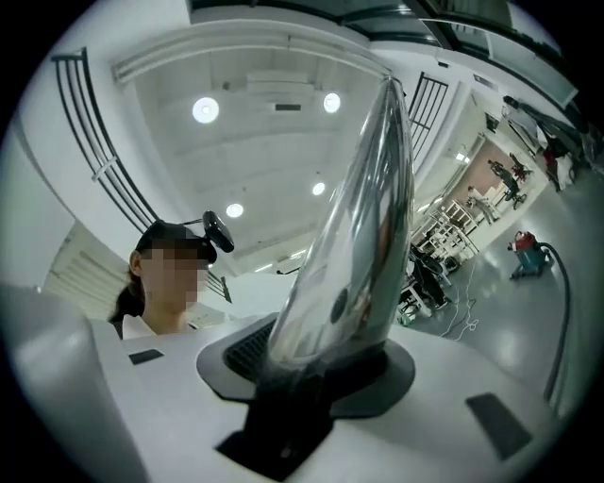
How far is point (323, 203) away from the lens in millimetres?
7245

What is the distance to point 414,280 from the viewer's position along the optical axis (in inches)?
91.80

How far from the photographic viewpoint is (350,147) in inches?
196.46
